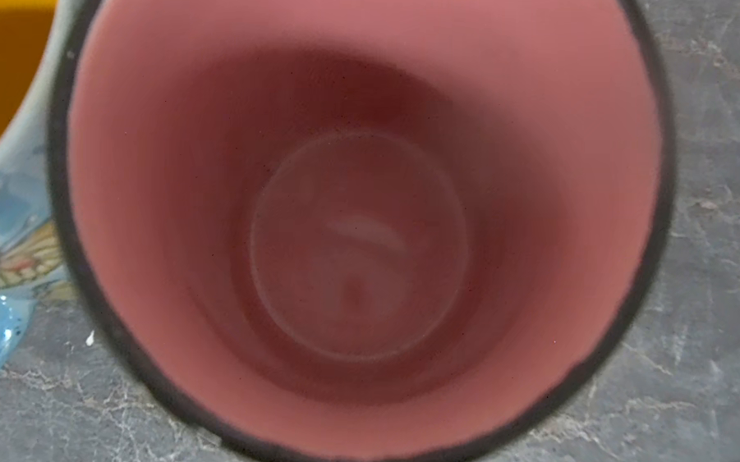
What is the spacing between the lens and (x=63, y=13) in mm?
83

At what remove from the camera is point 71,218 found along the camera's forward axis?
0.075 m

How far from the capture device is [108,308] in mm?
74

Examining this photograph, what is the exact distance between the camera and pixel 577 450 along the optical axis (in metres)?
0.186

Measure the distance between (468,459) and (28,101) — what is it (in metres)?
0.078

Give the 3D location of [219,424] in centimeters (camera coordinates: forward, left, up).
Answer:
(7.2, 1.9, -2.3)

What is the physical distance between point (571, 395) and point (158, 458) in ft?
0.519

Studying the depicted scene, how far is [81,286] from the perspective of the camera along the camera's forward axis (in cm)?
7.4

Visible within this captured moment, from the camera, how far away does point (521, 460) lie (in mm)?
186

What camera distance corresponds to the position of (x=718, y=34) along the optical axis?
198mm

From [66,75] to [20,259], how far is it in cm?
4.1

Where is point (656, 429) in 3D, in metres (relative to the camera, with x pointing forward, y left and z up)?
(0.186, -0.094, -0.060)

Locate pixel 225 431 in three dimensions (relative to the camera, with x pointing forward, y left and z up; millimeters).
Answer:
(72, 18, -23)

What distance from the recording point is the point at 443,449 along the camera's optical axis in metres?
0.073

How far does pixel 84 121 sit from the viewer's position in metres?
0.078
